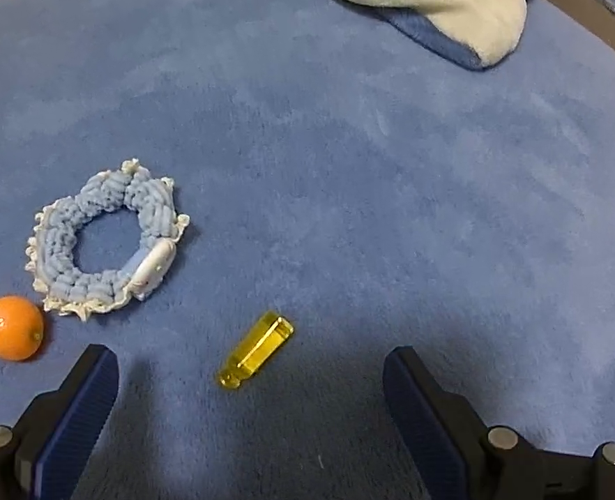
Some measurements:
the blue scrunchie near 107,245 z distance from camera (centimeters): 15
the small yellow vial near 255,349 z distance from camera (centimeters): 13
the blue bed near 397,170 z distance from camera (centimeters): 18
